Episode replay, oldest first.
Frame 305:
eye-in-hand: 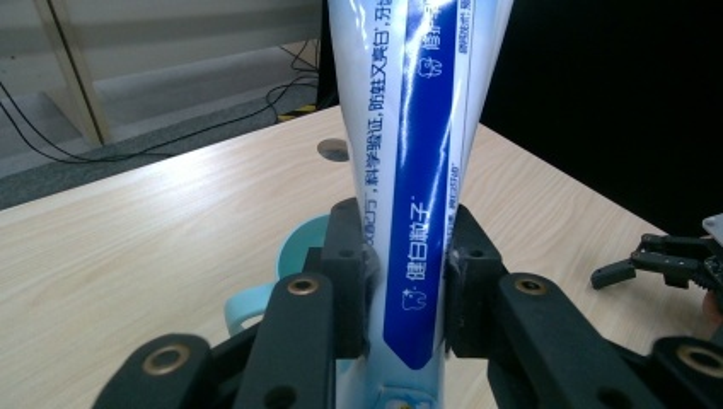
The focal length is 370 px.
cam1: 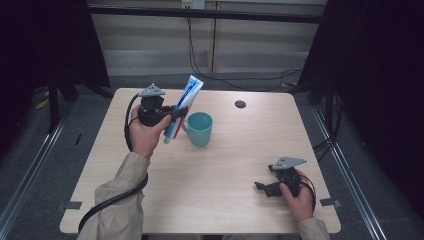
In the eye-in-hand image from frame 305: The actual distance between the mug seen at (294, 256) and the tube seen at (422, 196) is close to one hundred sixty-five millimetres.
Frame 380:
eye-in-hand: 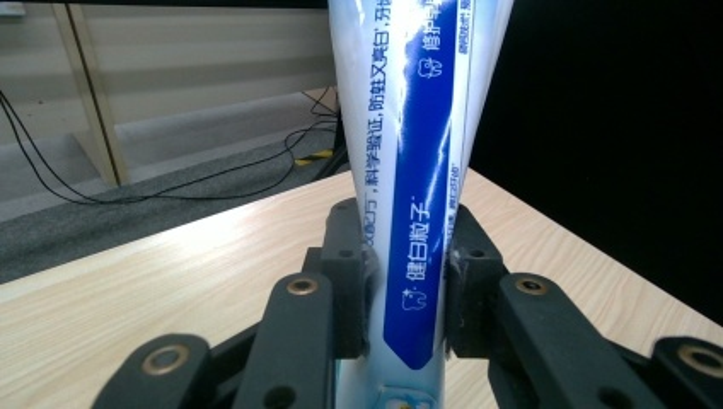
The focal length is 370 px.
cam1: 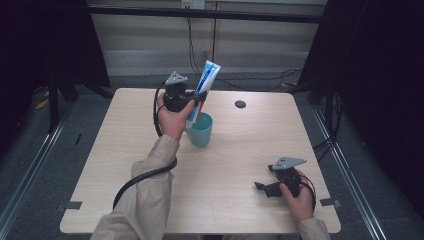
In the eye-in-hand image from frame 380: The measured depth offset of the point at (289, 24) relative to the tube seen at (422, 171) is one thousand five hundred twenty-nine millimetres.
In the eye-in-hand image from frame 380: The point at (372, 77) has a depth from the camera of seventy-nine millimetres.
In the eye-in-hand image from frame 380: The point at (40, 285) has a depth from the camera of two hundred ninety-six millimetres.
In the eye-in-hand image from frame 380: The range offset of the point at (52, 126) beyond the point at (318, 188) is seven hundred one millimetres.
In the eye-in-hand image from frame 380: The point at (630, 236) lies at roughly seven hundred forty-eight millimetres from the camera.
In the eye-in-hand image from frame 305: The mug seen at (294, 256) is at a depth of two hundred thirty-three millimetres.
